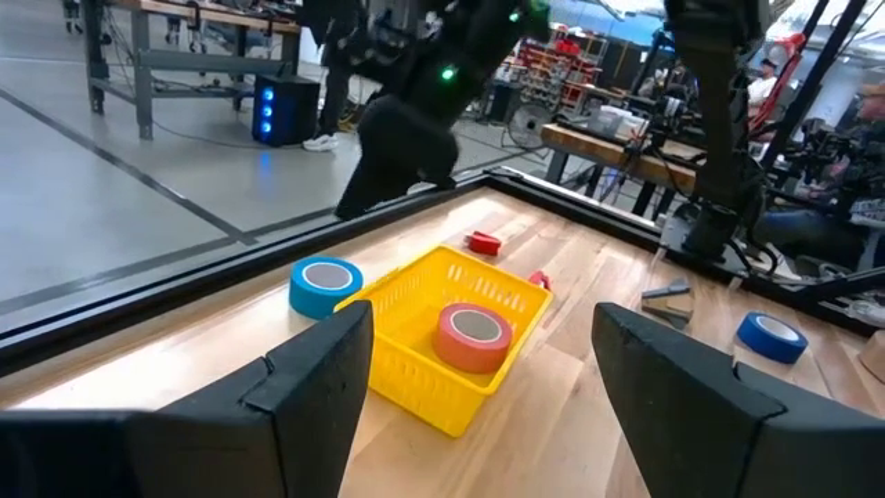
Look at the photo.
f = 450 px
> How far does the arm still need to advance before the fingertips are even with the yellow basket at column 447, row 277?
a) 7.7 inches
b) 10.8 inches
b
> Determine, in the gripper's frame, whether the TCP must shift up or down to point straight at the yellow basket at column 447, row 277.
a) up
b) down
b
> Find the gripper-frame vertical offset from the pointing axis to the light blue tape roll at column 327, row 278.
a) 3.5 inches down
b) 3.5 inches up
a
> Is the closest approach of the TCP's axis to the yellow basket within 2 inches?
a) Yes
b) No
b
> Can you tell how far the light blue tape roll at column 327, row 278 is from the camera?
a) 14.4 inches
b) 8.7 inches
a
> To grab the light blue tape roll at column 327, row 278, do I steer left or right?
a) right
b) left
b
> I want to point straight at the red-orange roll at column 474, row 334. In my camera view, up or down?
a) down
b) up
a
